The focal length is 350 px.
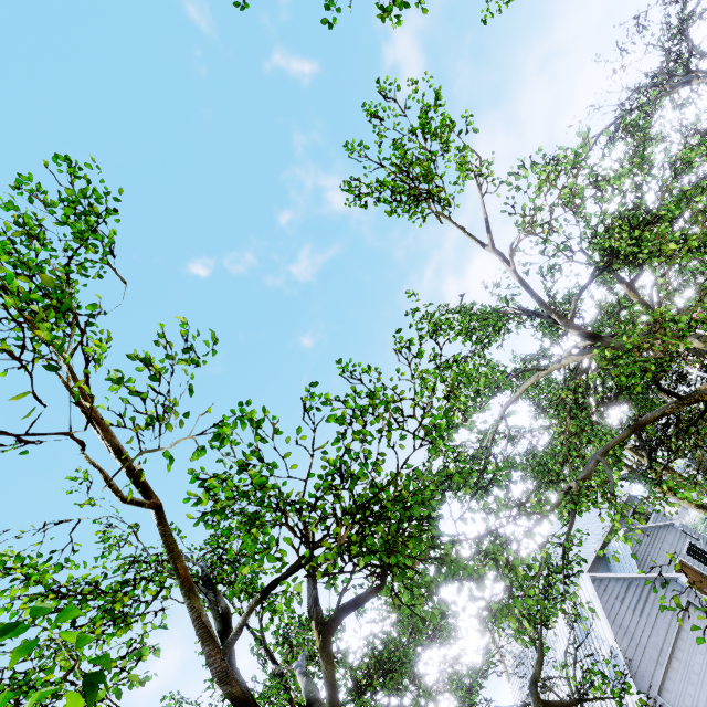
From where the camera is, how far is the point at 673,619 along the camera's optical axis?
16.4 meters

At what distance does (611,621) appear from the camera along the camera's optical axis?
646 inches

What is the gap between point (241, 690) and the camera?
202 inches

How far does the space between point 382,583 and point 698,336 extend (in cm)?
1004

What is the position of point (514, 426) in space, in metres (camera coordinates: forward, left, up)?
(5.57, -2.53, -1.16)

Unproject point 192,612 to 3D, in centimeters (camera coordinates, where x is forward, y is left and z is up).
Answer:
(546, 248, -400)

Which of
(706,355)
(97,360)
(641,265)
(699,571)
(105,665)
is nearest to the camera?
(105,665)

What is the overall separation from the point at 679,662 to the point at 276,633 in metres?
18.9

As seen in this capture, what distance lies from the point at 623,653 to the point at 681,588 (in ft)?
16.2

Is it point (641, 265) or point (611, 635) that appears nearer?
point (641, 265)

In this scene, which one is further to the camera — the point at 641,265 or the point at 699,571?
the point at 699,571

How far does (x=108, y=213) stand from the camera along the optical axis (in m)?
6.05

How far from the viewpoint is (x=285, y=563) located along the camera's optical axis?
12.5 feet

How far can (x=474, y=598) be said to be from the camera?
493 centimetres

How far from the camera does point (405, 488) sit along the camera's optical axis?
5.71 metres

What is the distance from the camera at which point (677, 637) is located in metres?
15.9

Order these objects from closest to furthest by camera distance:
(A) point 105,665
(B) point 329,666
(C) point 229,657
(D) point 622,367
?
1. (A) point 105,665
2. (B) point 329,666
3. (C) point 229,657
4. (D) point 622,367

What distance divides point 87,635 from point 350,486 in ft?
12.6

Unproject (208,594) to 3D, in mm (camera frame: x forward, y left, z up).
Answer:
(6402, 2631, -4372)

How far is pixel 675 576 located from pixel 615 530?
16982 mm

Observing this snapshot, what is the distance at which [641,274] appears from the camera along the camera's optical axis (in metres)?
10.4

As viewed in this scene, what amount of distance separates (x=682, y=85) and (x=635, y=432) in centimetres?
4955

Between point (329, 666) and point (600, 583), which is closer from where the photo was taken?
point (329, 666)
